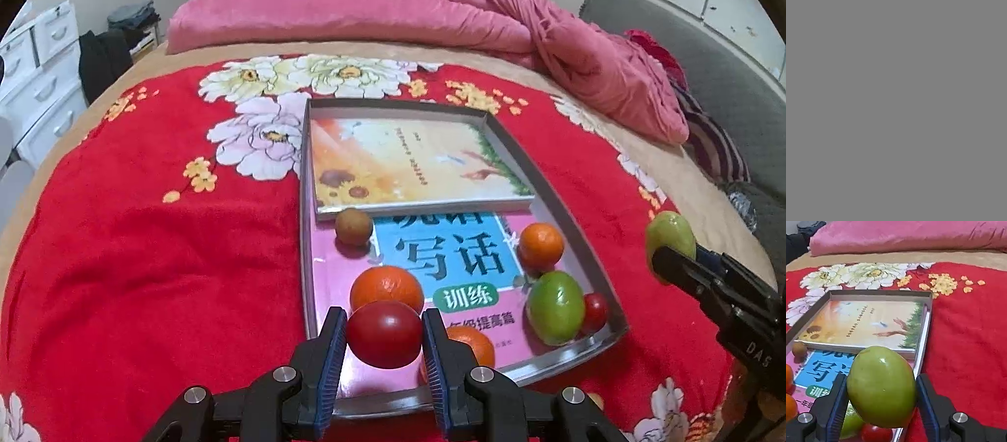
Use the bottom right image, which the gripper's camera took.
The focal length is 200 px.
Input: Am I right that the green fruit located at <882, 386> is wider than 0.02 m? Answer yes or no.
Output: Yes
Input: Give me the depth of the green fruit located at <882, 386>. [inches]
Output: That's 3.7 in.
